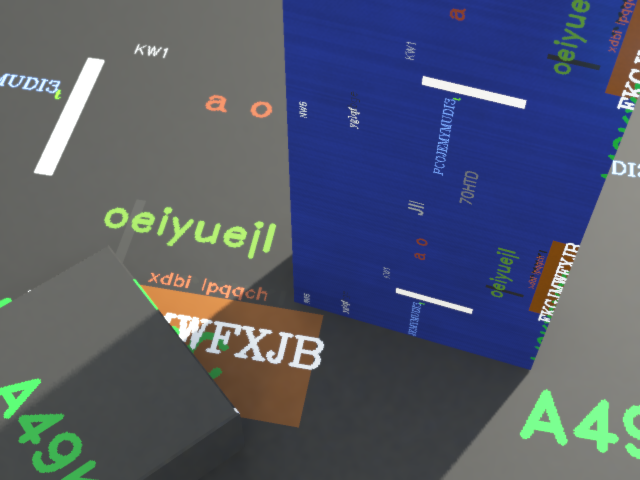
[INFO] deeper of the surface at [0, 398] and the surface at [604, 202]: the surface at [604, 202]
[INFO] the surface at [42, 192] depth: 38 cm
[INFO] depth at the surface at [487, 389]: 33 cm
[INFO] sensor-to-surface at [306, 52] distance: 25 cm
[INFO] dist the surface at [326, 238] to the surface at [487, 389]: 8 cm
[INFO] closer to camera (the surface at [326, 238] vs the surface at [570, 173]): the surface at [570, 173]
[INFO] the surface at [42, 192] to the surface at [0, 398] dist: 11 cm
